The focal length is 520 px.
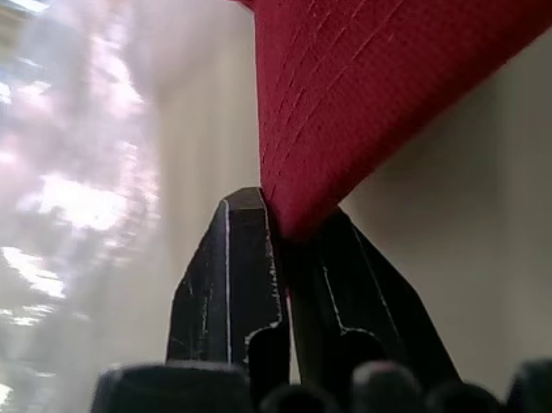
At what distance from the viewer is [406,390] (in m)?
0.058

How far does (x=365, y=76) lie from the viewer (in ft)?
0.216

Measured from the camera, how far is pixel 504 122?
0.348ft

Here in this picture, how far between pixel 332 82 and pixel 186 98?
173 millimetres

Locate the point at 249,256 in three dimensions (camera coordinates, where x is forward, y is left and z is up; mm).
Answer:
(70, 4, -7)

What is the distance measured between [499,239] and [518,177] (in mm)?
13

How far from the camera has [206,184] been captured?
0.203 metres

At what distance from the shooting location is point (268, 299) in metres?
0.064

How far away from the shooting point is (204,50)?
0.765 feet

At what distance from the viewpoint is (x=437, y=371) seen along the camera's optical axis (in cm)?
6.5

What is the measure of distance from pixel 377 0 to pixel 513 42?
0.056 feet

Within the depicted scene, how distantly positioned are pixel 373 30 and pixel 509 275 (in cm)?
5.5

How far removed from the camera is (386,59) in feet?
0.208

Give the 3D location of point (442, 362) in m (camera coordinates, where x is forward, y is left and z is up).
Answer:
(0.065, -0.020, -0.019)

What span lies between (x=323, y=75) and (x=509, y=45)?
24mm

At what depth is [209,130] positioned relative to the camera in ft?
0.691

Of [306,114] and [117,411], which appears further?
[306,114]

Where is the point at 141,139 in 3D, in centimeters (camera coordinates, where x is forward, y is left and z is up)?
(25.4, 6.7, 3.4)

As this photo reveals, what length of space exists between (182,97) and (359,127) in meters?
0.184
